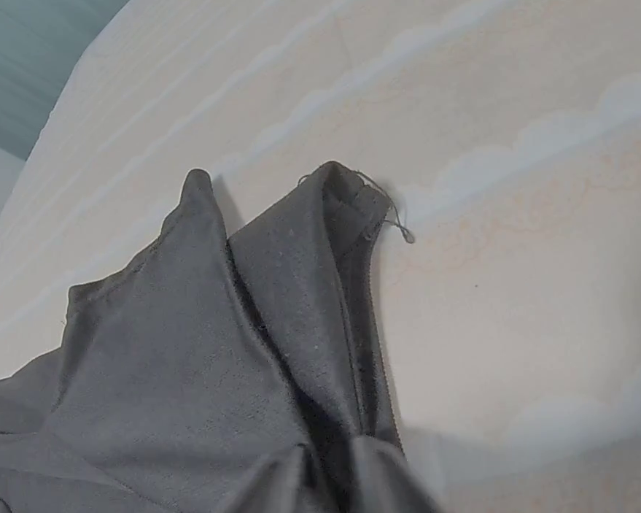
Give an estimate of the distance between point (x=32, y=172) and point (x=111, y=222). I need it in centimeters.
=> around 66.4 centimeters
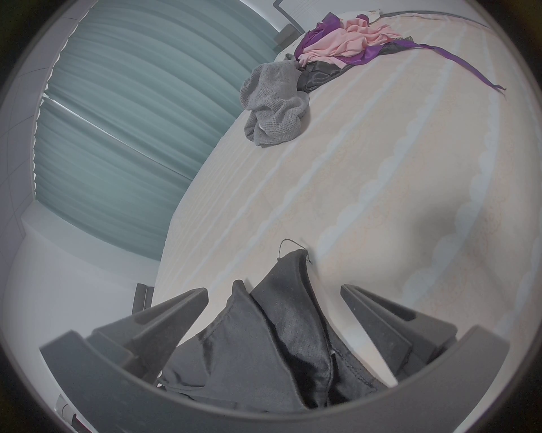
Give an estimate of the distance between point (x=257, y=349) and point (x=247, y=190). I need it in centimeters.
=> around 24.3 centimeters
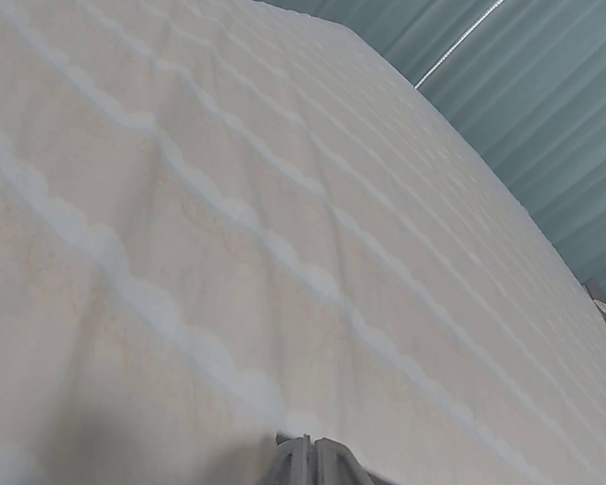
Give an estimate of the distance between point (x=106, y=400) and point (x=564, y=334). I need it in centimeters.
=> around 68.4 centimeters
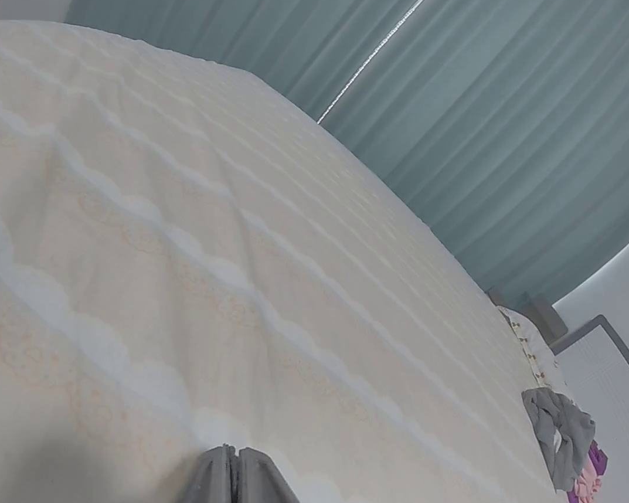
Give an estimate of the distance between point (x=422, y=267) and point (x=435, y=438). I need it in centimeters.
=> around 39.3 centimeters
